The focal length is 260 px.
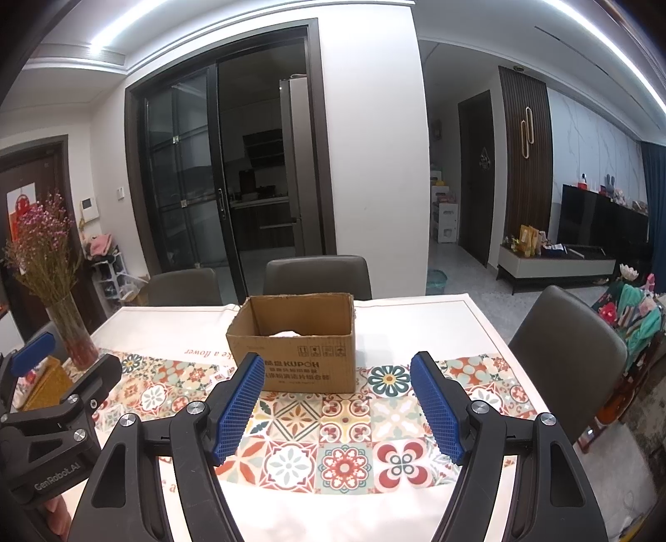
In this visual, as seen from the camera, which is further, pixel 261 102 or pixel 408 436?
pixel 261 102

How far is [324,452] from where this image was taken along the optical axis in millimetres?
363

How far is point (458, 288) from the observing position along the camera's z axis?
7.642ft

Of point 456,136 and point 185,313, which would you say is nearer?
point 185,313

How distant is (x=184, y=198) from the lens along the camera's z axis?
5.147 feet

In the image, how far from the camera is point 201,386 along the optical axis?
50.3 centimetres

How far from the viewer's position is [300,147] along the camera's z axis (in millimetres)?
1499

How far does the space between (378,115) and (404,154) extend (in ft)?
0.907

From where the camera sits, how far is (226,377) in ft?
1.760

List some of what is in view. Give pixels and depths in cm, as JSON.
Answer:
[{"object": "desk", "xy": [137, 323], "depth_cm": 75.6}, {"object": "cardboard box", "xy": [297, 357], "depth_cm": 43.6}]

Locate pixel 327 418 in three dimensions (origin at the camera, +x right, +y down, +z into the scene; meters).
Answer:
(-0.017, 0.241, 0.430)

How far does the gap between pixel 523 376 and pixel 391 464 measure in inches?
13.88

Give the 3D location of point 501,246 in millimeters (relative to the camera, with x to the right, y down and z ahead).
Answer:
(1685, -421, 2223)

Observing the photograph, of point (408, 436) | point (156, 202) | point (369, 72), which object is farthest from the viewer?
point (156, 202)

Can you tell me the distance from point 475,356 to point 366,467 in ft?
1.198

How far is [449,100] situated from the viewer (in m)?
2.713

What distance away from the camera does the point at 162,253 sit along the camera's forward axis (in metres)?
1.761

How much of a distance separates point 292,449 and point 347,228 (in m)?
1.340
